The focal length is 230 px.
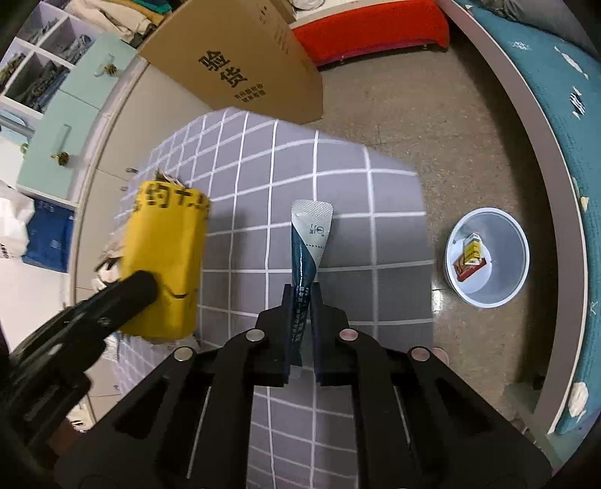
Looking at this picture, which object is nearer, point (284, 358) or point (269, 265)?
point (284, 358)

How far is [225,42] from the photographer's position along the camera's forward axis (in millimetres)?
593

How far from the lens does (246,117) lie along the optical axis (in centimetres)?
21.8

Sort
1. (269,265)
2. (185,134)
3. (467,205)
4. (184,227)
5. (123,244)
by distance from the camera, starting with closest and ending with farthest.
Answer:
(184,227) → (269,265) → (123,244) → (185,134) → (467,205)

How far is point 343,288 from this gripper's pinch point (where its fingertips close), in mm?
26

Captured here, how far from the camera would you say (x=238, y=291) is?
0.571 ft

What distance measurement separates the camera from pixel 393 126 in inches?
34.27

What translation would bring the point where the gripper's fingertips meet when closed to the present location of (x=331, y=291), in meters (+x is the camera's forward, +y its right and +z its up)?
(0.011, 0.018, 0.000)

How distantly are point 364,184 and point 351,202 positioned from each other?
0.050ft

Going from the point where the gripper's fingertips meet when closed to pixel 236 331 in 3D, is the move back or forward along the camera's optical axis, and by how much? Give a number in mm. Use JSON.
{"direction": "forward", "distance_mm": 38}

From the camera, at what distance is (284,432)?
129 millimetres

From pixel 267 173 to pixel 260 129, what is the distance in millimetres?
52

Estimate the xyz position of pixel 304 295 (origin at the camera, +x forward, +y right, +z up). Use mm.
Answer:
(116, 1, -32)

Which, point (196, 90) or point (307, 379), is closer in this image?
point (307, 379)

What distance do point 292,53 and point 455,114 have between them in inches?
29.36

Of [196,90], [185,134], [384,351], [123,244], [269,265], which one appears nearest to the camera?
[384,351]

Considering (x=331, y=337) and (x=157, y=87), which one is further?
(x=157, y=87)

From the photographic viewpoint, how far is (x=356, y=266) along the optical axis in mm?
136

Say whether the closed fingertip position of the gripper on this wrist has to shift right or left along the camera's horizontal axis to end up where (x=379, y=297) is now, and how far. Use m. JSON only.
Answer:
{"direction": "right", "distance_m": 0.044}

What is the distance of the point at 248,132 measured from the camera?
0.21 metres

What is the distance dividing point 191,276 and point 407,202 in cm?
13.9

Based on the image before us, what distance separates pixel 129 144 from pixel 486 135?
1.38m

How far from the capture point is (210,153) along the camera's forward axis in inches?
9.14

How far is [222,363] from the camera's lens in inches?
2.44

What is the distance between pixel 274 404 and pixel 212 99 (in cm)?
113.3

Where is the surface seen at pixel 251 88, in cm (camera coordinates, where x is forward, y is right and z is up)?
(85.2, -21.8, 61.9)

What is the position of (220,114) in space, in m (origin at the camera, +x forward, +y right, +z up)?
(0.245, -0.099, 0.144)
